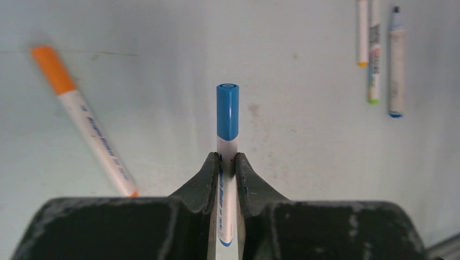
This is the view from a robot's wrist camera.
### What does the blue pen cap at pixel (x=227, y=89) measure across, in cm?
1.2 cm

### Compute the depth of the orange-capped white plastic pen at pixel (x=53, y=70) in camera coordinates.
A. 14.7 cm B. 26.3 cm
A. 14.7 cm

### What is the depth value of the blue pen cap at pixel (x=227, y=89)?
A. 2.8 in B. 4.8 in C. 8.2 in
B. 4.8 in

